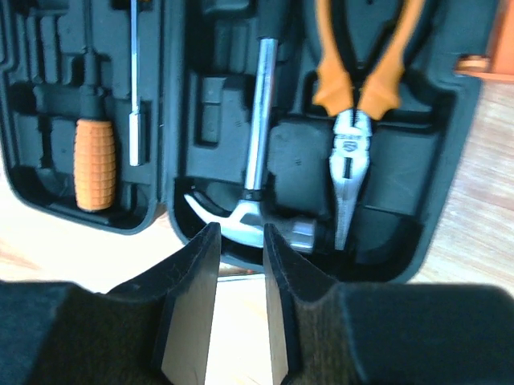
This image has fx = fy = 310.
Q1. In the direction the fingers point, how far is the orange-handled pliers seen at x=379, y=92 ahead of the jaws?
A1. 4.5 centimeters

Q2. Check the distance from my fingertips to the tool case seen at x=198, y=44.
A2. 10.8 centimeters

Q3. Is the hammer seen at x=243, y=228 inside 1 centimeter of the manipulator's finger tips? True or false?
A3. false

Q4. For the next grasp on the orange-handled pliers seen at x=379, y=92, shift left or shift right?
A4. right

